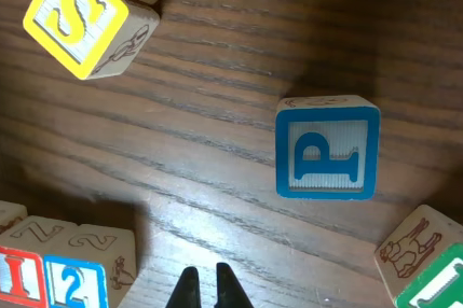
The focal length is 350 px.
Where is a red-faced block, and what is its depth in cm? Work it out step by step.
Position in the image: (16, 250)
Opposite edges: (9, 301), (38, 217)
Size in the image = sqrt((38 - 9)^2 + (301 - 217)^2) = 89 px
Physical size ≈ 4.1 cm
Depth = focal length * physical size / size in the image = 350 * 4.1 / 89 = 16.1 cm
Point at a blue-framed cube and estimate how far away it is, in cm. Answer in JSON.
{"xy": [76, 276], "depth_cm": 14.8}
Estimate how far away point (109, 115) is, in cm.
15.4
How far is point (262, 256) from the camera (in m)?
0.16
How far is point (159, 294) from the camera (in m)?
0.18
